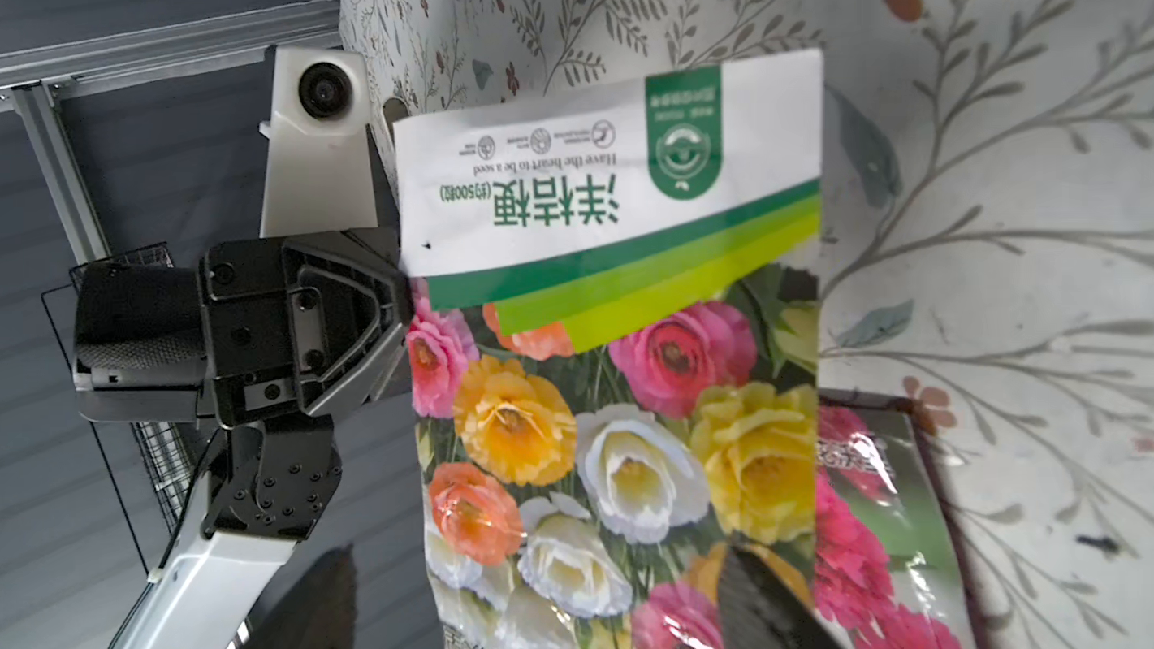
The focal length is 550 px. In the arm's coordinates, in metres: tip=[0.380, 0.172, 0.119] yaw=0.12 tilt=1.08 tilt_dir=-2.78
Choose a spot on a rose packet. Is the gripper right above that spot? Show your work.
Rose packet: pixel (608, 215)
Going straight down, the gripper lands at: (748, 460)
Gap right in the picture: about -0.046 m
Gap up in the picture: about 0.032 m
Picture right, in the arm's axes = (cos(yaw), sin(yaw)) = (cos(0.12), sin(0.12)) = (0.993, 0.120)
Picture up, in the arm's axes = (-sin(yaw), cos(yaw)) = (-0.120, 0.993)
Move = gap right * picture right + gap up * picture up = -0.046 * (0.993, 0.120) + 0.032 * (-0.120, 0.993) = (-0.050, 0.026) m
New position = tip + move = (0.380, 0.172) + (-0.050, 0.026) = (0.330, 0.198) m
Distance to move = sqrt((-0.050)^2 + 0.026^2) = 0.056 m
Lined up (within 0.02 m)? 0.056 >= 0.02, so no
